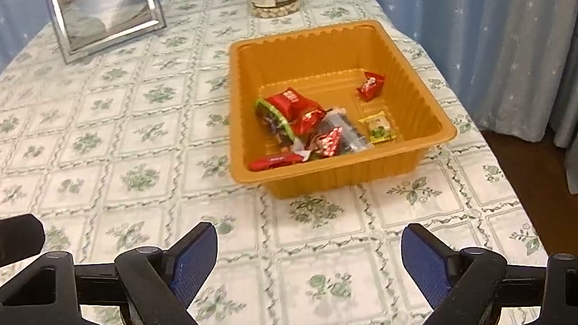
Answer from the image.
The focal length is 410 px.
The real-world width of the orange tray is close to 217 millimeters.
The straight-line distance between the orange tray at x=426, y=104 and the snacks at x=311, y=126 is 133 millimeters.
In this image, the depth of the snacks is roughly 472 millimeters.
